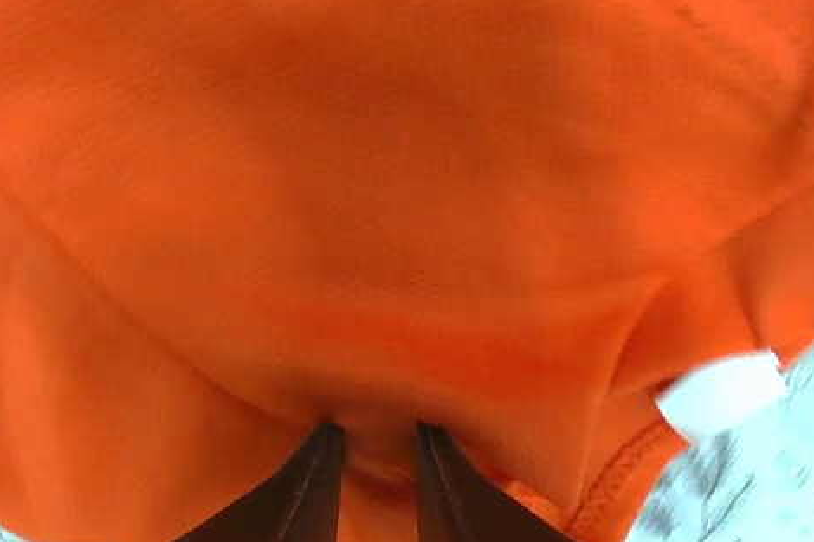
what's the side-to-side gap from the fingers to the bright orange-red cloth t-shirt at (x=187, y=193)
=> 3.2 cm to the left.
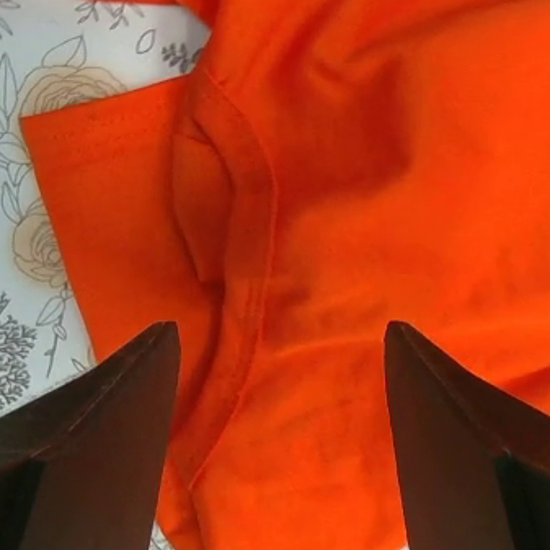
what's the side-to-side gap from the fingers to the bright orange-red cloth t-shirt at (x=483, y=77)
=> 6.2 cm to the right.
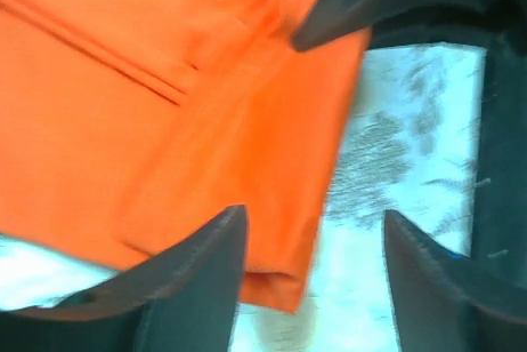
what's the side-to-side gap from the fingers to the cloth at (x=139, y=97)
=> 9.0 cm to the left.
